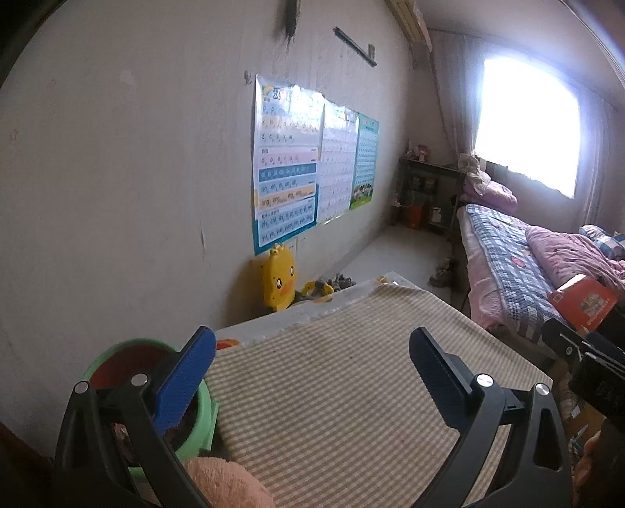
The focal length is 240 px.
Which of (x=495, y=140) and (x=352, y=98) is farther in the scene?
(x=495, y=140)

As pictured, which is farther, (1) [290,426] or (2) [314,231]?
(2) [314,231]

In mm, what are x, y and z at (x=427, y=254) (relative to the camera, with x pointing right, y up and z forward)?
(955, 73, 1839)

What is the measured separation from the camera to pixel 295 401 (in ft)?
0.98

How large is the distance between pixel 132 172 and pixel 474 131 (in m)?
2.77

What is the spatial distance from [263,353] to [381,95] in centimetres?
168.5

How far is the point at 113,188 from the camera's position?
1.095 feet

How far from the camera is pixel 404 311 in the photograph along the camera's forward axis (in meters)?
0.49

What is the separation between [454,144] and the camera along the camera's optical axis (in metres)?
1.97

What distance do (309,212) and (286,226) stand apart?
162 mm

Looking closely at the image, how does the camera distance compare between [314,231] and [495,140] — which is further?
[495,140]

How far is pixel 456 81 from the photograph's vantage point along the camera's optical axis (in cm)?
163.8

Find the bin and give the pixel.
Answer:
[199,424]

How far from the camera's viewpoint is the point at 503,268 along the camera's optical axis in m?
0.61

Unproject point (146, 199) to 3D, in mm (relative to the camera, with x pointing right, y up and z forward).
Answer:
(-355, 135, 410)

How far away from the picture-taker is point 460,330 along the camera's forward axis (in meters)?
0.44

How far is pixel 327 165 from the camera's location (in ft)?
3.30

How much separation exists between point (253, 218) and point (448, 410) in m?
0.73
